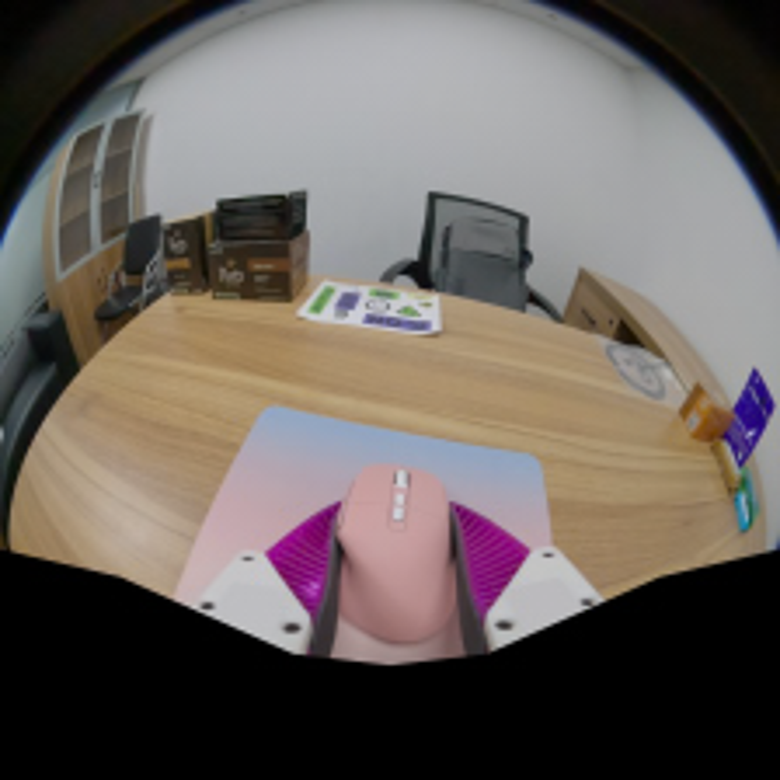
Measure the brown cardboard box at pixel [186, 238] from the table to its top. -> Approximately 13.9 cm
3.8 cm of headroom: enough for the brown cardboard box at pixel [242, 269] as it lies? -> No
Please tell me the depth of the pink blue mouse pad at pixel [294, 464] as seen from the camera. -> Approximately 23.2 cm
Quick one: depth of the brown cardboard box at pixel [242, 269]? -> Approximately 41.3 cm
